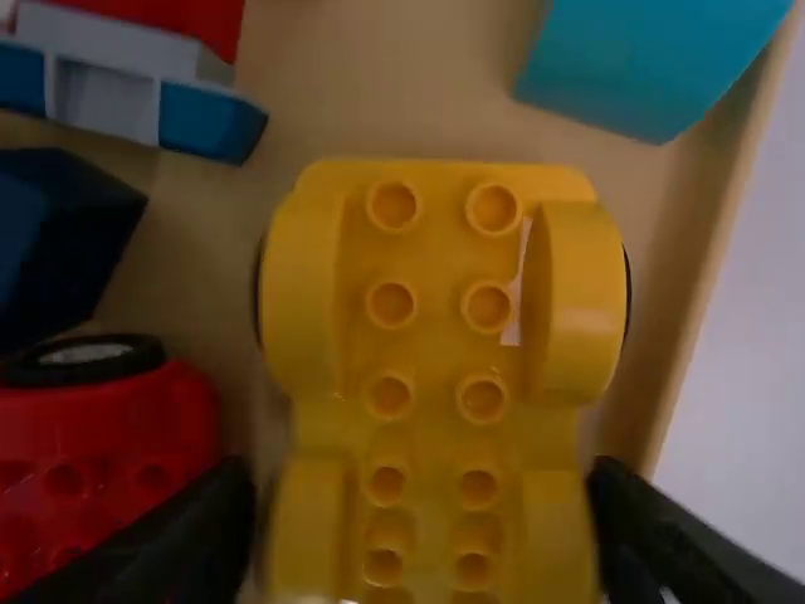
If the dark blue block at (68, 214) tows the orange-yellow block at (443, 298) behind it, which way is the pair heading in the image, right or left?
left
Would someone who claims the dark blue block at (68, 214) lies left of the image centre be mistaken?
no
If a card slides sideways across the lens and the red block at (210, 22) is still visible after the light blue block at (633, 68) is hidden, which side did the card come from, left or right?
right
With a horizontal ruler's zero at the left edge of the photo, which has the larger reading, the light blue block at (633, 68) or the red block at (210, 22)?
the light blue block
